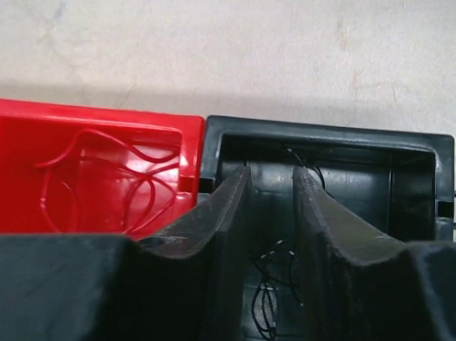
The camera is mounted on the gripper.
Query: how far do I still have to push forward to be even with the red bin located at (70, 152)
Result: 3.9 centimetres forward.
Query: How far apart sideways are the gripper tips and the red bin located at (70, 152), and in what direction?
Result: Just about 11.4 centimetres left.
